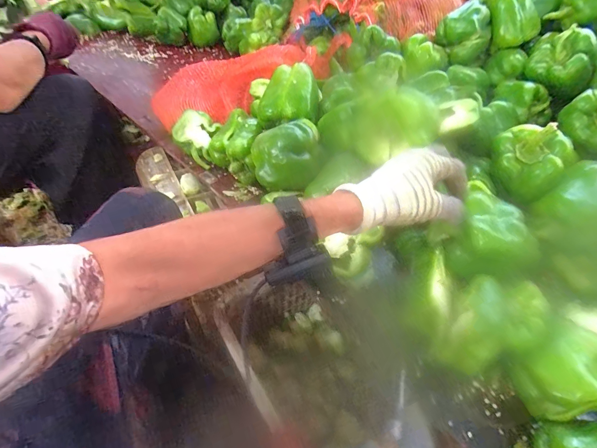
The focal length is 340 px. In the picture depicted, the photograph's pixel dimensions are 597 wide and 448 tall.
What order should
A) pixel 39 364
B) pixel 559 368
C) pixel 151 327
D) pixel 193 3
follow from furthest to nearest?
1. pixel 193 3
2. pixel 151 327
3. pixel 559 368
4. pixel 39 364

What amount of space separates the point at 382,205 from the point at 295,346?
0.441 metres

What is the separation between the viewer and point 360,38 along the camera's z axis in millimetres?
607

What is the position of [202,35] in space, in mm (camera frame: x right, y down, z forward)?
(-265, -519, 924)

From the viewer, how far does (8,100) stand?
0.508m

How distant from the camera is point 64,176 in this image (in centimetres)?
70.7

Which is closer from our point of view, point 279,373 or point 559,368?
point 559,368

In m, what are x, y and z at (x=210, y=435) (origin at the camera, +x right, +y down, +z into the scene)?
(-0.102, 0.245, 0.387)

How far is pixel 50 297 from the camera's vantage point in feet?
0.615

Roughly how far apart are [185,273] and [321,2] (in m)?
0.695

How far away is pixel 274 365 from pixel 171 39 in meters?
0.860

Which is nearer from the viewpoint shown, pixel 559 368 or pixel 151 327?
pixel 559 368

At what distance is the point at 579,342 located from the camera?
1.070ft

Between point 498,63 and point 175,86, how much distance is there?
0.598 m

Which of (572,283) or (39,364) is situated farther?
(572,283)

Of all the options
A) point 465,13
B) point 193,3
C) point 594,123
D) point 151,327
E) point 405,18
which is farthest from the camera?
point 193,3

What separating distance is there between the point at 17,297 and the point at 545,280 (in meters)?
0.625

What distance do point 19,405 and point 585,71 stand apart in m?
0.842

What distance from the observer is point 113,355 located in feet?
1.169

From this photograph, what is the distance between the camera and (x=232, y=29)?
840mm

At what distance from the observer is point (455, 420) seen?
364 mm

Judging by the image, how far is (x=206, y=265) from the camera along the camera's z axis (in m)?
0.280

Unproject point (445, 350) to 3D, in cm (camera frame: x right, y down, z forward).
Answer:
(15.9, 13.7, 36.3)
